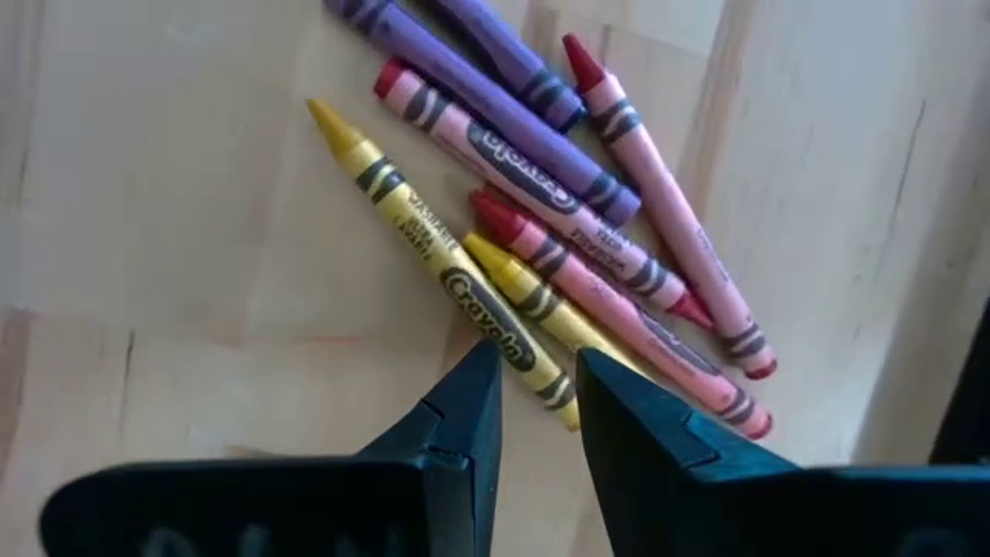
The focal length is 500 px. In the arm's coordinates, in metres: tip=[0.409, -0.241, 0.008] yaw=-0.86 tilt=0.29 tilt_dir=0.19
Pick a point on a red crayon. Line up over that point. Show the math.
Red crayon: pixel (616, 121)
Where the gripper would land: (545, 356)
Error right in the picture ≈ 0.014 m
Error up in the picture ≈ 0.054 m
Picture right, in the arm's axes = (cos(yaw), sin(yaw)) = (cos(-0.86), sin(-0.86)) = (0.652, -0.758)
Picture up, in the arm's axes = (-sin(yaw), cos(yaw)) = (0.758, 0.652)
Move = error right * picture right + error up * picture up = 0.014 * (0.652, -0.758) + 0.054 * (0.758, 0.652) = (0.050, 0.025) m
Target = tip + move = (0.409, -0.241) + (0.050, 0.025) = (0.459, -0.216) m
Distance to move = sqrt(0.050^2 + 0.025^2) = 0.056 m
Lined up already (within 0.02 m)? 0.056 >= 0.02, so no
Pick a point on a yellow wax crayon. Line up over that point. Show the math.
Yellow wax crayon: pixel (534, 300)
Where the gripper would land: (545, 356)
Error right in the picture ≈ -0.003 m
Error up in the picture ≈ 0.013 m
Picture right, in the arm's axes = (cos(yaw), sin(yaw)) = (cos(-0.86), sin(-0.86)) = (0.652, -0.758)
Picture up, in the arm's axes = (-sin(yaw), cos(yaw)) = (0.758, 0.652)
Move = error right * picture right + error up * picture up = -0.003 * (0.652, -0.758) + 0.013 * (0.758, 0.652) = (0.008, 0.011) m
Target = tip + move = (0.409, -0.241) + (0.008, 0.011) = (0.417, -0.230) m
Distance to move = sqrt(0.008^2 + 0.011^2) = 0.014 m
Lined up already (within 0.02 m)? 0.014 < 0.02, so yes
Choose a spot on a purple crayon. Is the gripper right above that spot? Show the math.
Purple crayon: pixel (500, 48)
Where the gripper would land: (545, 356)
Error right in the picture ≈ -0.011 m
Error up in the picture ≈ 0.067 m
Picture right, in the arm's axes = (cos(yaw), sin(yaw)) = (cos(-0.86), sin(-0.86)) = (0.652, -0.758)
Picture up, in the arm's axes = (-sin(yaw), cos(yaw)) = (0.758, 0.652)
Move = error right * picture right + error up * picture up = -0.011 * (0.652, -0.758) + 0.067 * (0.758, 0.652) = (0.044, 0.052) m
Target = tip + move = (0.409, -0.241) + (0.044, 0.052) = (0.453, -0.189) m
Distance to move = sqrt(0.044^2 + 0.052^2) = 0.068 m
Lined up (within 0.02 m)? 0.068 >= 0.02, so no
